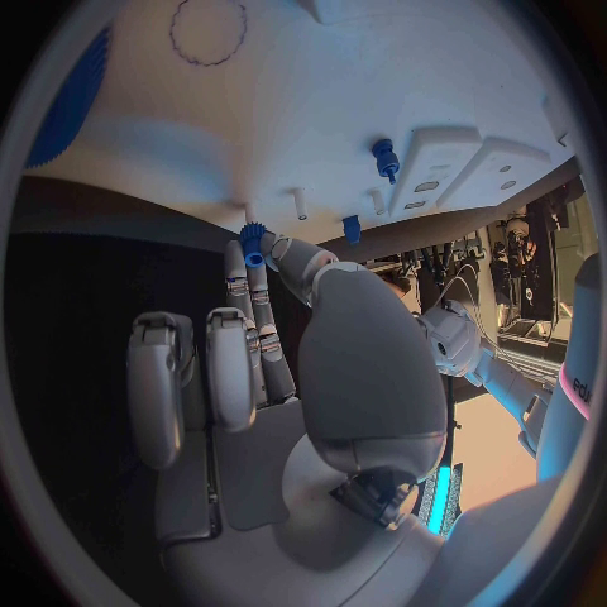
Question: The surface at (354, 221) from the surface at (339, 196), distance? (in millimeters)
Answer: Around 51 mm.

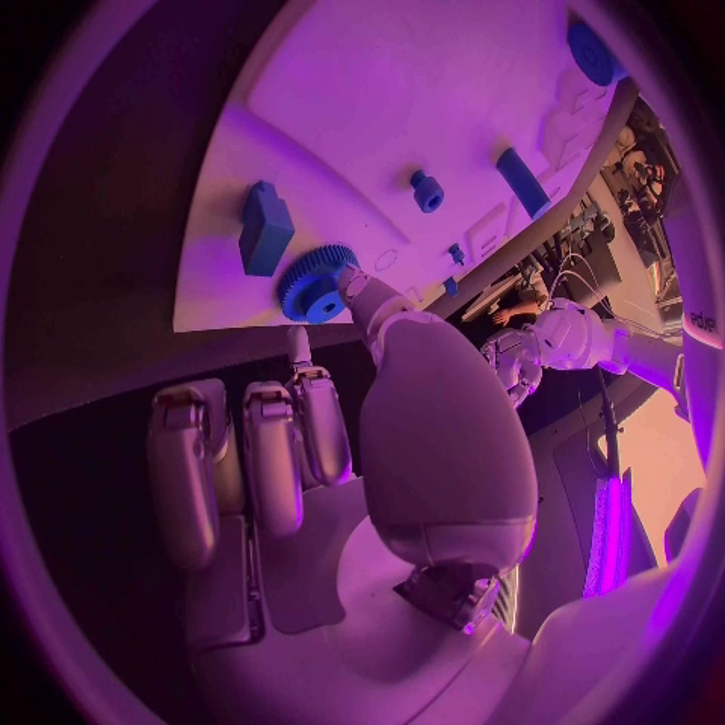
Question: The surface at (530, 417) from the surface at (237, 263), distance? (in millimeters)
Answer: Around 3249 mm.

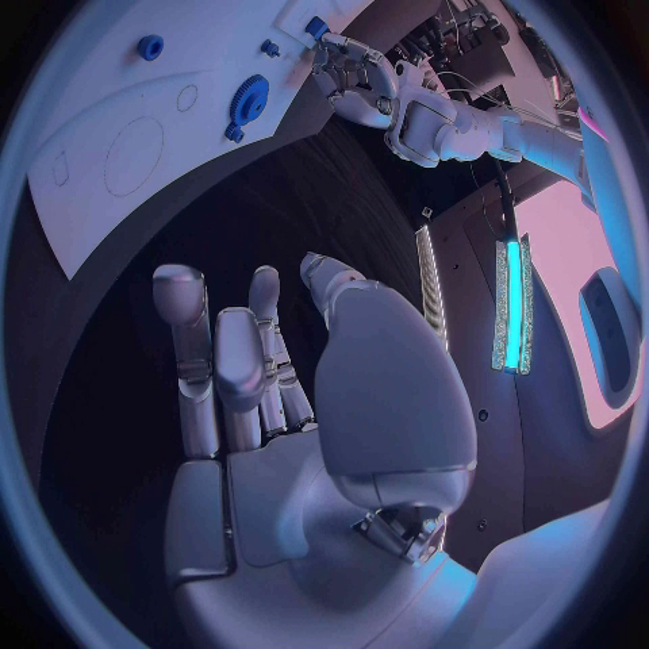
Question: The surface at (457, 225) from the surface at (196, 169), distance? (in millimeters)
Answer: Around 2832 mm.

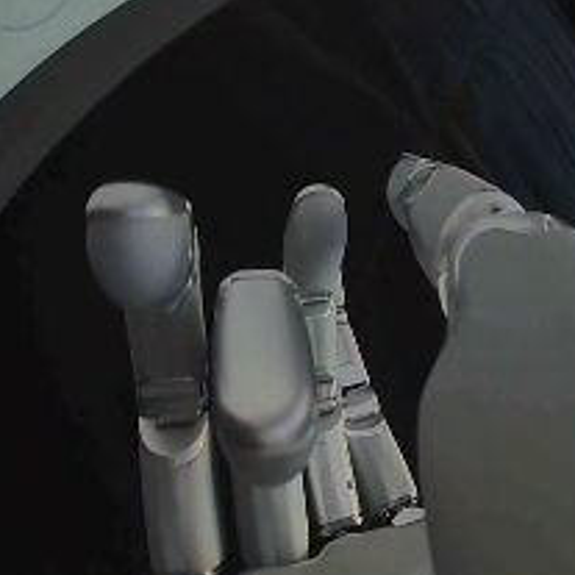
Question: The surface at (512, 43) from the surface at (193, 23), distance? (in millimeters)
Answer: Around 1546 mm.

